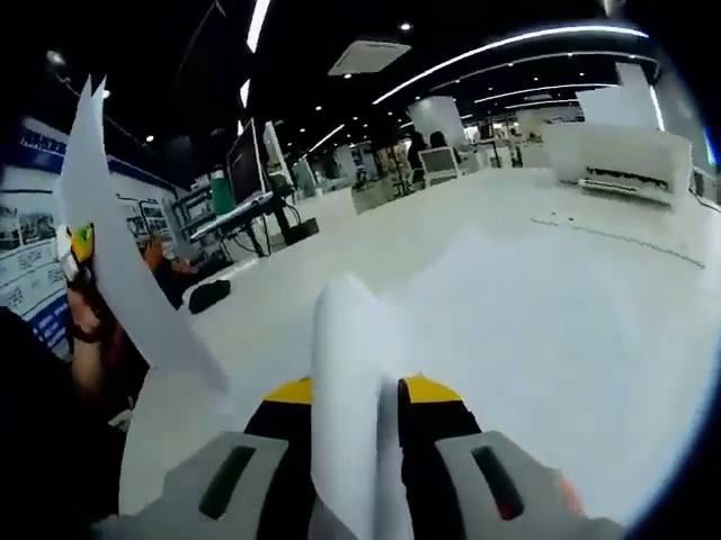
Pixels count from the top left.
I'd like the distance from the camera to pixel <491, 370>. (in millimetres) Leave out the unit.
110
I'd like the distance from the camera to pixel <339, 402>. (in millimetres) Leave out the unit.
80
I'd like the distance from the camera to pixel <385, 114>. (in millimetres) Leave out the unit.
4938
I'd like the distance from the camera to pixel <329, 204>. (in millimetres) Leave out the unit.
1922
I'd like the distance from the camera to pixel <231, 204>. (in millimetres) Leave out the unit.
1303
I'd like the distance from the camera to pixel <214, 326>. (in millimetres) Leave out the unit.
286
